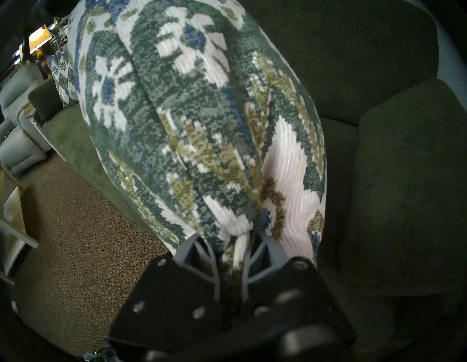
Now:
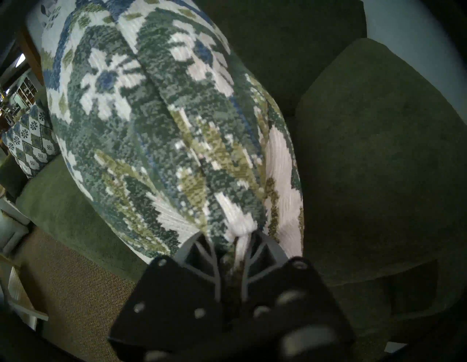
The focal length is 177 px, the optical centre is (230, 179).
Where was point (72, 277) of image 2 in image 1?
[79, 212]
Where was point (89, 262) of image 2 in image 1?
[100, 203]
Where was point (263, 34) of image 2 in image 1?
[351, 37]
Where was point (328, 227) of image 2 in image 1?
[384, 236]
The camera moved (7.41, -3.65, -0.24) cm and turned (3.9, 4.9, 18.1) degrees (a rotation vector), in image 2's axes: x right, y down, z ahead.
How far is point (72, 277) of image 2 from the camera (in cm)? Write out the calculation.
Same point in image 1: (79, 212)
Lens distortion: too large to triangulate
Estimated depth ≈ 100.6 cm
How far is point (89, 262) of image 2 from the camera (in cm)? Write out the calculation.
Same point in image 1: (100, 203)
Lens distortion: too large to triangulate
Estimated depth ≈ 105.0 cm
